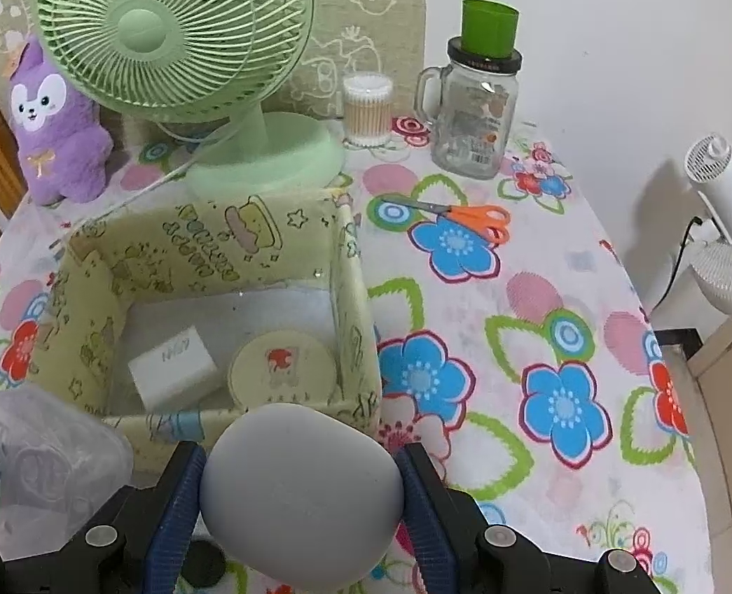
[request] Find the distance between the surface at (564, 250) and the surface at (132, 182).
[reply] 18.9 inches
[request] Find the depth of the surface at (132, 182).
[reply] 17.6 inches
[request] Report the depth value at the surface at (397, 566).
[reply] 8.8 inches
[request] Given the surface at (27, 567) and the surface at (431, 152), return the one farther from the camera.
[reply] the surface at (431, 152)
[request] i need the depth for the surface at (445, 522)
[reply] 3.1 inches
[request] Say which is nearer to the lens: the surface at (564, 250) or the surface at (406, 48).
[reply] the surface at (564, 250)
